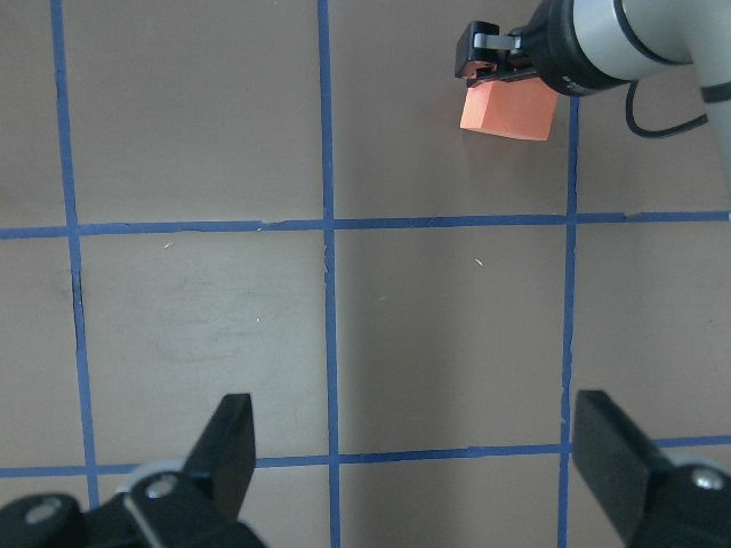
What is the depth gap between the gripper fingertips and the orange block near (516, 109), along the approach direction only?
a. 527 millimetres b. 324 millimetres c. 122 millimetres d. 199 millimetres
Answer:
b. 324 millimetres
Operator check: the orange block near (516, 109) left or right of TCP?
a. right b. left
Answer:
a. right
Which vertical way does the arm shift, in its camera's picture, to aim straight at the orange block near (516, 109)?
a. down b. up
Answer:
b. up
